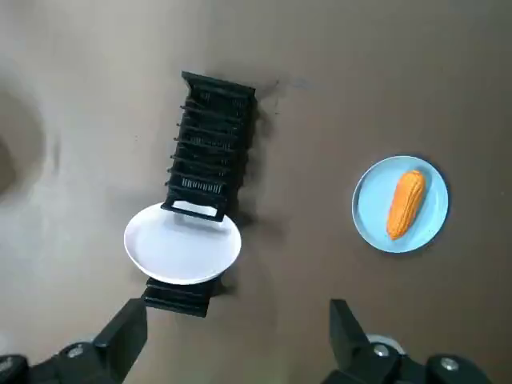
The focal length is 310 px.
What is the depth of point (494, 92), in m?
0.573
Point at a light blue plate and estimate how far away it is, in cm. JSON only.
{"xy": [374, 192], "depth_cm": 59.2}
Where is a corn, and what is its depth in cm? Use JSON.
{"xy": [410, 191], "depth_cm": 54.8}
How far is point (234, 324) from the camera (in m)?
0.622
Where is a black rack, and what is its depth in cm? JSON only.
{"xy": [214, 139], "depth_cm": 54.1}
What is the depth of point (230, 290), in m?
0.612
